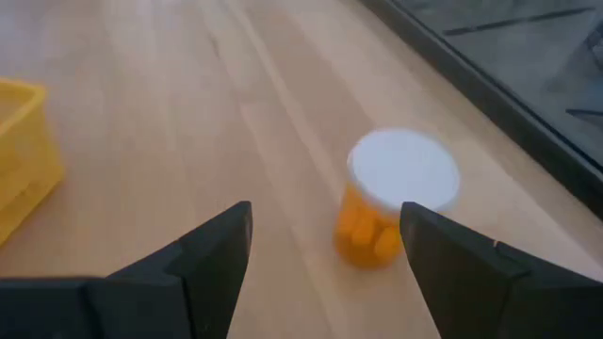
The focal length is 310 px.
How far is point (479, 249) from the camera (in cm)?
7.0
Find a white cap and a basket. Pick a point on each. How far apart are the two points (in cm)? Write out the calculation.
White cap: at (402, 169), depth ≈ 13.9 cm
Basket: at (30, 161), depth ≈ 15.9 cm
Offset in the image plane ≈ 18.8 cm
Depth offset = 15.9 - 13.9 = 2.0 cm
Total distance = sqrt(offset in the image plane^2 + depth offset^2) = sqrt(18.8^2 + 2.0^2) = 18.9 cm
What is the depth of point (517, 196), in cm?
21.6
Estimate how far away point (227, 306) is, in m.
0.08
